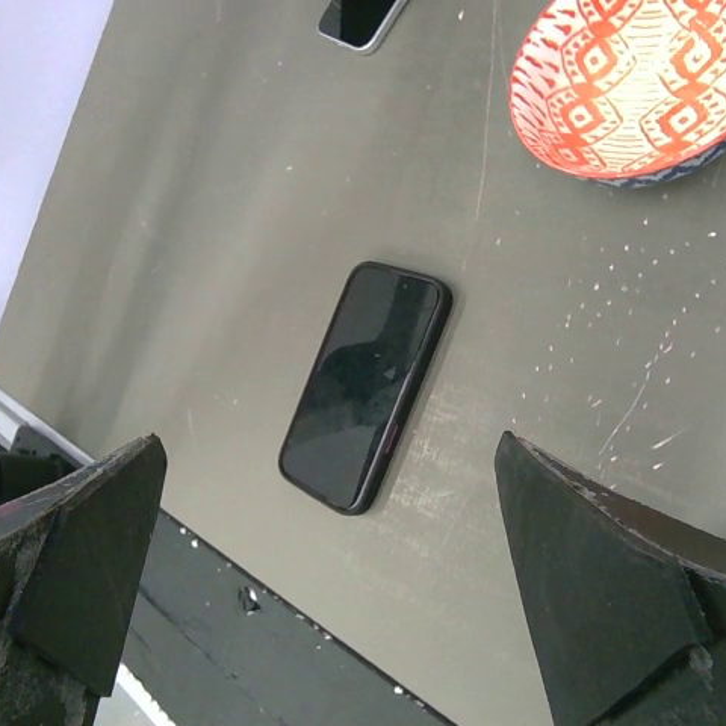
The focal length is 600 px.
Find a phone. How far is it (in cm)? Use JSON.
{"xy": [390, 318], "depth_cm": 36.0}
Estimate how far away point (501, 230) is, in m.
0.34
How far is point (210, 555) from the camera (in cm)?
42.1
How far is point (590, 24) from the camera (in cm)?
29.6
